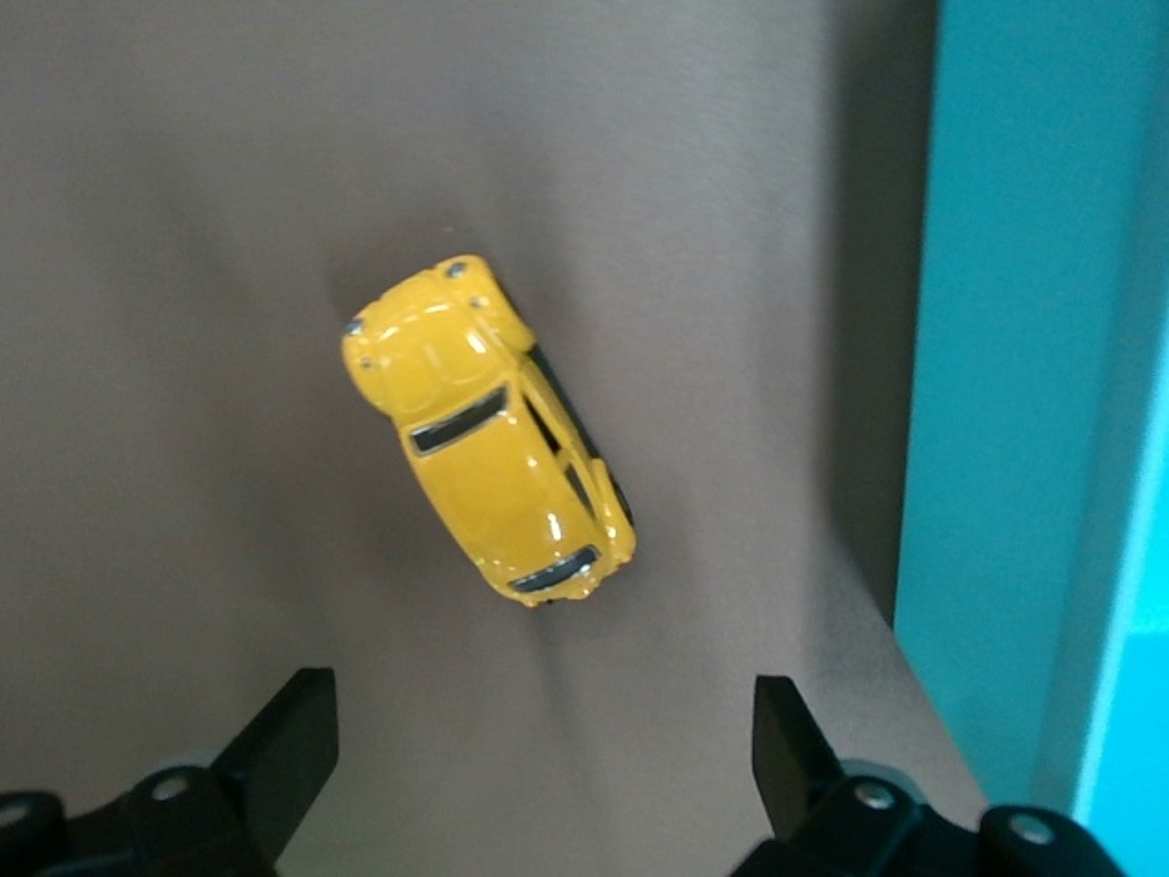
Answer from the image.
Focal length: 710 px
Input: Sanity check: how long is the yellow beetle car really?
Output: approx. 10.1 cm
Input: Judging by the image, how wide do you think the yellow beetle car is?
Output: approx. 4.8 cm
Input: what is distance of the yellow beetle car to the camera
Output: approx. 18.7 cm
